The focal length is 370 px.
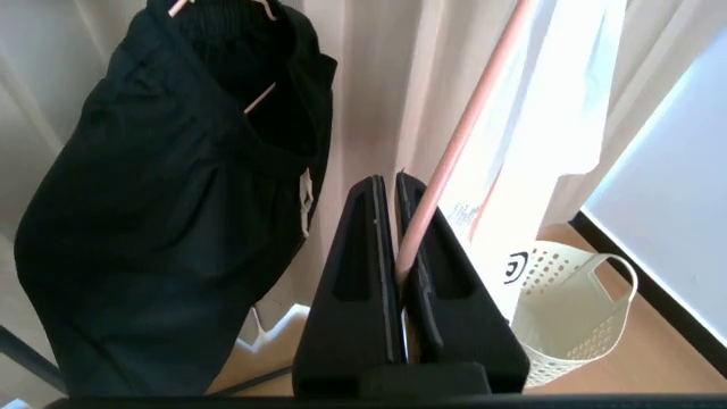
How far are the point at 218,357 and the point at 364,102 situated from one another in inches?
20.20

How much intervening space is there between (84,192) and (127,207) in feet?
0.10

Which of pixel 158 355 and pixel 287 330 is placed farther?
pixel 287 330

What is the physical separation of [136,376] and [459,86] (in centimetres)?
70.3

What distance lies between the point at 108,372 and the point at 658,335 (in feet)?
5.30

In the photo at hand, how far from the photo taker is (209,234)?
0.34 metres

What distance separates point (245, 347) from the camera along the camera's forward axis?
1.13m

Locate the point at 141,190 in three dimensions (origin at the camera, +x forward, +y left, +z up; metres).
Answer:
(0.277, 0.166, 0.013)

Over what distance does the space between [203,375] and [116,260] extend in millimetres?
222

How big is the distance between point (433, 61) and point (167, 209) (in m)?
0.56

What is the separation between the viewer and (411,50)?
66.7cm

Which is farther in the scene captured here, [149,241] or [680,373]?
[680,373]

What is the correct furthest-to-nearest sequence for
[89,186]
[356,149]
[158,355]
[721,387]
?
1. [721,387]
2. [356,149]
3. [158,355]
4. [89,186]

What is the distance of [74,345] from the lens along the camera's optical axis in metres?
0.28

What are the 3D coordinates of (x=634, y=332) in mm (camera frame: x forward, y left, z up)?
(1273, -967, -441)

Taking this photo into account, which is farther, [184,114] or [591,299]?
[591,299]

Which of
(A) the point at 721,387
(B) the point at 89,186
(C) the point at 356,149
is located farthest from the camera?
(A) the point at 721,387

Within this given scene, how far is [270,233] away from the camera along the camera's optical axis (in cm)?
43.3

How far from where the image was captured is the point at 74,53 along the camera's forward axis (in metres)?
0.54

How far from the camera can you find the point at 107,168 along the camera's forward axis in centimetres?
25.3

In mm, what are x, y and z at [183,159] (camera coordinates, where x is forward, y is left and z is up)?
(301, 146, 39)

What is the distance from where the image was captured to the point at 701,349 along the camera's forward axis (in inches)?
48.10

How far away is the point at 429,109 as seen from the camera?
773mm
